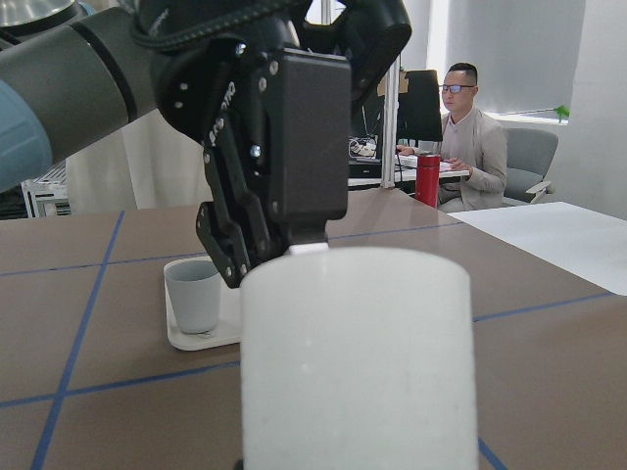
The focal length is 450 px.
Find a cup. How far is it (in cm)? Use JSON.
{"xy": [192, 279], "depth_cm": 64.2}
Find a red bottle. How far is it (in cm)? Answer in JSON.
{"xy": [427, 171], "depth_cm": 128.4}
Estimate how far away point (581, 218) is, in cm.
145.9
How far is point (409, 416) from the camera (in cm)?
10.5
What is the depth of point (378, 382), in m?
0.104
